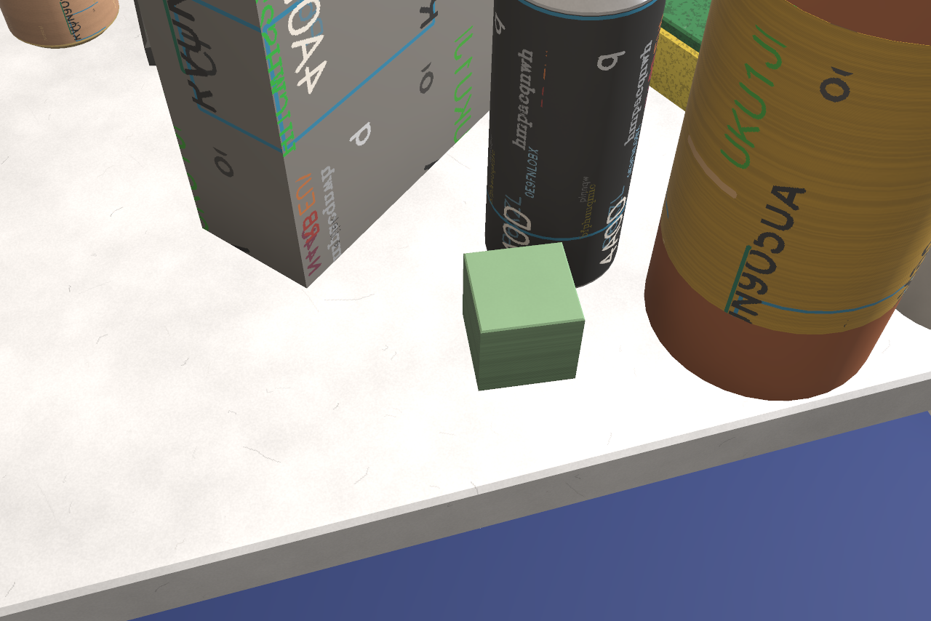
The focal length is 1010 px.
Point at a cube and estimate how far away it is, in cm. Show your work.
Pixel: (521, 315)
Opposite edges: (514, 248), (532, 383)
Apparent span = √((532 − 514)² + (383 − 248)²) = 136 px
Physical span ≈ 4.9 cm
Distance from the camera = focal length × physical span / apparent span = 1010 × 4.9 / 136 = 36.4 cm
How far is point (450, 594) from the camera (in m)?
0.969
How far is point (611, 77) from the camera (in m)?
0.309
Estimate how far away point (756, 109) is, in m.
0.277
